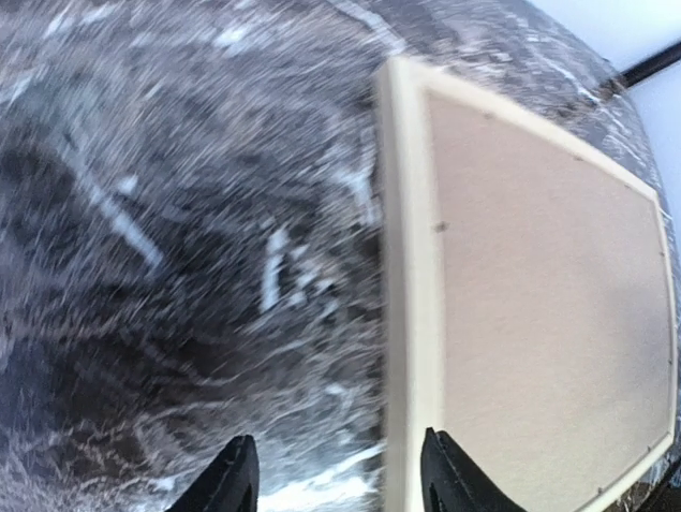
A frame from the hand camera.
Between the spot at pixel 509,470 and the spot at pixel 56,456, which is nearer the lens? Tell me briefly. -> The spot at pixel 56,456 is the nearer one.
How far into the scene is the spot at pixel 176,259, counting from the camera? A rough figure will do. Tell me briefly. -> 16cm or so.
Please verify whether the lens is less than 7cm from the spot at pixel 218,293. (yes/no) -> no
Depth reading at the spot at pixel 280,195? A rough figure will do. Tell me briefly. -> About 18cm.
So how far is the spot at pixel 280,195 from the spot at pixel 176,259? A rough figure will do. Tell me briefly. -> My estimate is 6cm.
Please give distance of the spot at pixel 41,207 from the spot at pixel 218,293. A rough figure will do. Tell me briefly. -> It's about 10cm.
